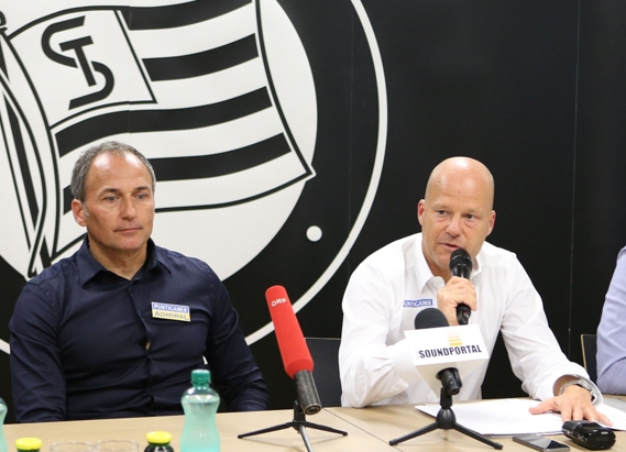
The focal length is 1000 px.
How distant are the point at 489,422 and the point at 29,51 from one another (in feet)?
7.45

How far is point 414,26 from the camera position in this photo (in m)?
4.00

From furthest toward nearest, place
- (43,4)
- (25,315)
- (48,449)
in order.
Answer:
(43,4) > (25,315) > (48,449)

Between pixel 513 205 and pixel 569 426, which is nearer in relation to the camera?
pixel 569 426

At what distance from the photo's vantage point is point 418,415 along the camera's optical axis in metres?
2.58

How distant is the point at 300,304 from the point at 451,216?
4.29 ft

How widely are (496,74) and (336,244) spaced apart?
36.8 inches

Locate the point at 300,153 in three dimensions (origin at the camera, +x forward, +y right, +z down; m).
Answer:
(3.95, -0.05, -0.29)

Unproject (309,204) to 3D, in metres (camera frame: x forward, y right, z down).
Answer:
(3.97, -0.01, -0.09)

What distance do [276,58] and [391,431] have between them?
1.91m

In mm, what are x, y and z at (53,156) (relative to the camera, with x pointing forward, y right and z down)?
(3799, -998, -266)

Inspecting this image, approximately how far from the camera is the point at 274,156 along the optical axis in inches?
155

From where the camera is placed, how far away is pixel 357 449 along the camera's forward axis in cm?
224

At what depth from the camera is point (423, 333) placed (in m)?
2.22

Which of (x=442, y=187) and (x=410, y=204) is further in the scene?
(x=410, y=204)

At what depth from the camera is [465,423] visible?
2.47 metres

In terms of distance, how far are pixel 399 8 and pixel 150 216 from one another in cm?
161

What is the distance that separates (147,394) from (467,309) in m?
0.99

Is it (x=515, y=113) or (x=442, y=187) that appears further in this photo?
(x=515, y=113)

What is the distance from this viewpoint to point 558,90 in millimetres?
4065

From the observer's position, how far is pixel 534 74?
4.05 metres

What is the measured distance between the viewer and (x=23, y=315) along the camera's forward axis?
2.75 meters

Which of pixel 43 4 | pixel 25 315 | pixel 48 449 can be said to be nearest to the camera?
pixel 48 449
